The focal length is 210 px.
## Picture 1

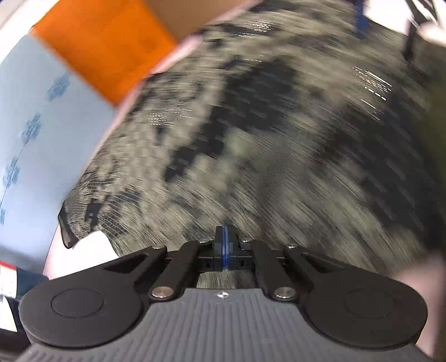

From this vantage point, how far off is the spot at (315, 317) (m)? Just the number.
0.048
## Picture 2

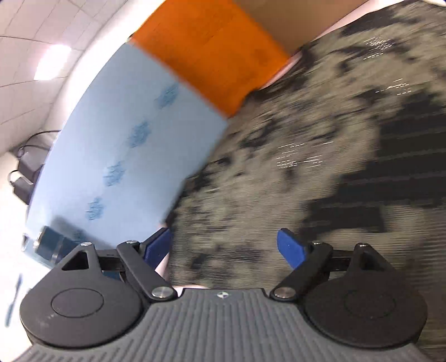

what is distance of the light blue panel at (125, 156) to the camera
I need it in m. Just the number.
0.394
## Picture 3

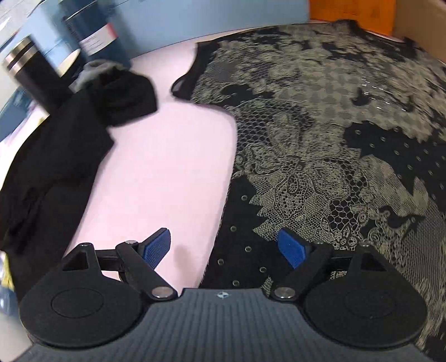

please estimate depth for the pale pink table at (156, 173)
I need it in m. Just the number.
0.197
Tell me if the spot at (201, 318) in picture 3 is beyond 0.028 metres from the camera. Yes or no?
yes
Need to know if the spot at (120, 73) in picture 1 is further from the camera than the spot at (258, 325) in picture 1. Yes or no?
yes
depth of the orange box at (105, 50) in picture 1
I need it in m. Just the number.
0.360
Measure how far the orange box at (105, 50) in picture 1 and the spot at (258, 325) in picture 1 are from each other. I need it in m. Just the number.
0.557
